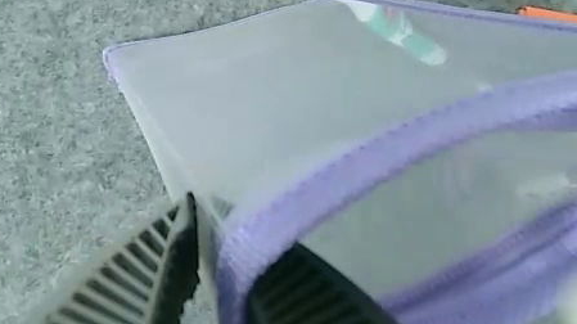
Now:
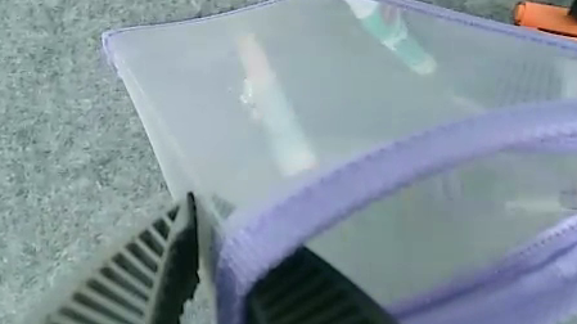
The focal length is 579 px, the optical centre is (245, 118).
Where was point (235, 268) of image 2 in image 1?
[235, 266]
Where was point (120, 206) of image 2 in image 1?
[122, 209]
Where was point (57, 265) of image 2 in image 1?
[59, 267]
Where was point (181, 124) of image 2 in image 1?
[184, 126]
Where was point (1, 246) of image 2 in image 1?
[4, 248]
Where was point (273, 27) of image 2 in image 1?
[275, 31]
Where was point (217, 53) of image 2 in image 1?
[220, 57]
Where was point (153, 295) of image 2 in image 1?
on the gripper
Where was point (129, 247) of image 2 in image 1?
on the gripper
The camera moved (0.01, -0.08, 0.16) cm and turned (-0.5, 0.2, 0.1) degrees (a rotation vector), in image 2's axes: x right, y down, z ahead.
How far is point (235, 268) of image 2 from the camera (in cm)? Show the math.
Same point in image 1: (235, 266)
Lens distortion: small
With the camera's turn undone = (235, 266) rotated by (0.5, -0.2, -0.1) degrees = (233, 261)
Shift in y = 261 - 268 = -7 px, too small to triangulate
Depth ≈ 9.9 cm
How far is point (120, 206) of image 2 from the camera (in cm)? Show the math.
Same point in image 1: (122, 209)
Lens distortion: small
With the camera's turn undone = (122, 209) rotated by (0.5, -0.2, -0.1) degrees = (120, 204)
Shift in y = 204 - 206 = -2 px, too small to triangulate
Depth ≈ 27.9 cm
